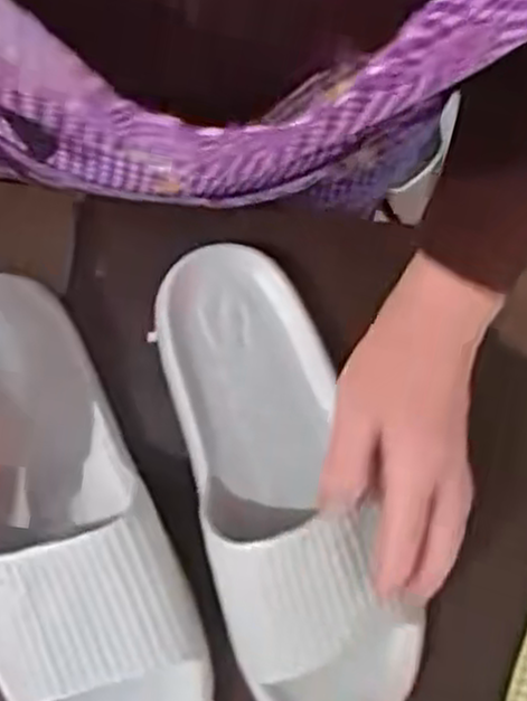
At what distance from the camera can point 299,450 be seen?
1.564 ft

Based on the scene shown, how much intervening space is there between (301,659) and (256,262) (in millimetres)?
215

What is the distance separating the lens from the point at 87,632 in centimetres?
43.4

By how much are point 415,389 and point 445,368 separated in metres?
0.018

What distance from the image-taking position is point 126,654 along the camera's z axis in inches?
17.30

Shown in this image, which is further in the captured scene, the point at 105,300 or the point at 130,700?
the point at 105,300

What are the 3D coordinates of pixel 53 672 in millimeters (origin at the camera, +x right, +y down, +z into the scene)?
(-108, 163, 437)

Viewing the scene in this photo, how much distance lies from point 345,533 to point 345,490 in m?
0.026

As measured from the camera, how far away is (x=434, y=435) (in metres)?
0.408

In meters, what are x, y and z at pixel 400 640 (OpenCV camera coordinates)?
(0.073, 0.156, 0.475)

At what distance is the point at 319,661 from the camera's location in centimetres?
45.1

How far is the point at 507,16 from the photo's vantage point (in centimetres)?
23.0

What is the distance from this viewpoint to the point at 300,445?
47.7cm

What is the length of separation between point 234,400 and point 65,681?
0.557ft

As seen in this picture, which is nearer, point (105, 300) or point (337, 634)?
point (337, 634)

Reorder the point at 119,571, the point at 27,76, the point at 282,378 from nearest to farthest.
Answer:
the point at 27,76, the point at 119,571, the point at 282,378

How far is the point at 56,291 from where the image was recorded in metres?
0.497

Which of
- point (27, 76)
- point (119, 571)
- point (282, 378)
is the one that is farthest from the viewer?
point (282, 378)

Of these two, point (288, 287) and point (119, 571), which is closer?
point (119, 571)

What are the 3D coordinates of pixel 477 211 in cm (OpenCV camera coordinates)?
(10.2, -6.7, 41.6)

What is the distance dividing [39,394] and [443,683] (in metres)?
0.281

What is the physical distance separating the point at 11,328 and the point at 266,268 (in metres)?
0.151

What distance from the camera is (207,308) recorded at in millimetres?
485
